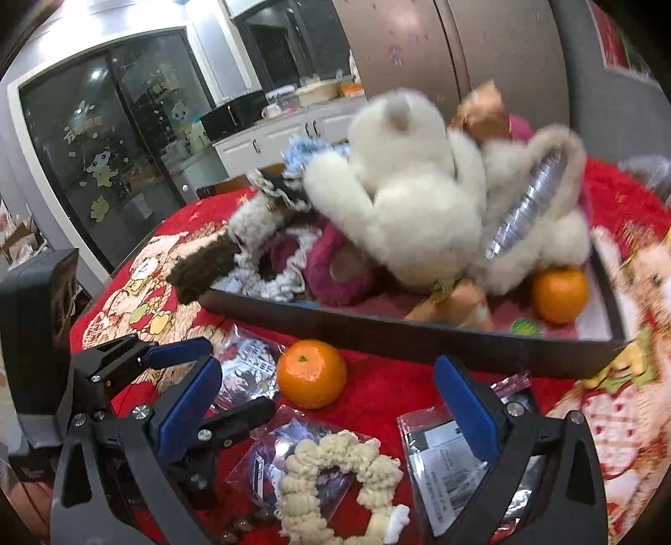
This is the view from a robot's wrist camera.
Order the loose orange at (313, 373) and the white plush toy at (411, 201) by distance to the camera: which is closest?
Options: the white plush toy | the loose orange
the white plush toy

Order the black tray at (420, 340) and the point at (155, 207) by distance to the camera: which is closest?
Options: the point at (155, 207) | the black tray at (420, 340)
the black tray at (420, 340)

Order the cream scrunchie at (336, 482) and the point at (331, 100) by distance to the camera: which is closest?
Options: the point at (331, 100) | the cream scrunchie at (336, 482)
the cream scrunchie at (336, 482)

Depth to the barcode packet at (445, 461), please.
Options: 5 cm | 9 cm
9 cm

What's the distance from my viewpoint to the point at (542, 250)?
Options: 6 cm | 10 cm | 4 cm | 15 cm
10 cm

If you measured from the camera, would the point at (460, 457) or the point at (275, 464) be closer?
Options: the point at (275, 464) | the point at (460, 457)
the point at (460, 457)

